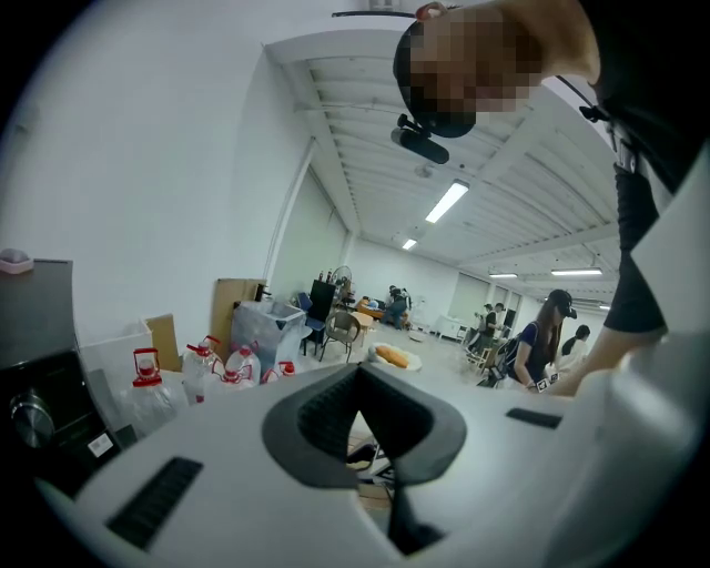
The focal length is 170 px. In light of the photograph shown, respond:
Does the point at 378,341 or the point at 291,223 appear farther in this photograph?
the point at 378,341

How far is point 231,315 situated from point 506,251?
4885 millimetres

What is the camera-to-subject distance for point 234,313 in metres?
1.224

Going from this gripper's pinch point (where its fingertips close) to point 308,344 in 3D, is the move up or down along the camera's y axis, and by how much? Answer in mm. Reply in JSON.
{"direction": "down", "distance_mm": 914}

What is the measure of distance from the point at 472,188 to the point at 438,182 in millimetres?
530

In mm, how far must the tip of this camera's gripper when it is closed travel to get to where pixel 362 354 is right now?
2882

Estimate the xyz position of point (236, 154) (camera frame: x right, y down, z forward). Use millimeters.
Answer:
(-782, -849, 801)

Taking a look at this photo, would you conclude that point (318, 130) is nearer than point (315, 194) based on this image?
Yes

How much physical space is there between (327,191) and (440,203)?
1.840 metres

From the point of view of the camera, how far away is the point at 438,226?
3.313m

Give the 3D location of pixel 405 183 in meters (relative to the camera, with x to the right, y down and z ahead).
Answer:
(0.747, -1.502, 2.250)

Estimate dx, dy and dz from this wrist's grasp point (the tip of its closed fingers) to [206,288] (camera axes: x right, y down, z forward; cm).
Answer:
(-103.6, -1.4, 82.5)

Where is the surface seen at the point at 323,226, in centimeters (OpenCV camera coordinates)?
(-62.0, -108.5, 309.0)

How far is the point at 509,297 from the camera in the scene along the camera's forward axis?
16.376 feet

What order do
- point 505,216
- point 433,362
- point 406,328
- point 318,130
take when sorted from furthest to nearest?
point 406,328 → point 433,362 → point 505,216 → point 318,130

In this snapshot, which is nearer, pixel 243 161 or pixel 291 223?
pixel 243 161

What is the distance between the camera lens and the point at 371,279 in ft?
18.438

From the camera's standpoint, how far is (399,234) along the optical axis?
4.694 m

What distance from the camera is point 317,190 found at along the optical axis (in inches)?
93.89

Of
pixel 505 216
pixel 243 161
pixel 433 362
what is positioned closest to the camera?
pixel 243 161

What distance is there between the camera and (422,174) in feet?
4.747

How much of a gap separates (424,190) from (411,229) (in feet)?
5.898

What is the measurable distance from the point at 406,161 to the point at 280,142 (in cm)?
146.4

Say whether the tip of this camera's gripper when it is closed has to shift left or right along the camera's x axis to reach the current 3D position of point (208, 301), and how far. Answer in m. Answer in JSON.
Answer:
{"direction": "left", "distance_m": 1.059}

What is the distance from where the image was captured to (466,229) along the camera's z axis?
2899 mm

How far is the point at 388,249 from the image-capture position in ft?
18.331

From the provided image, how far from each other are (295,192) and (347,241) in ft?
11.782
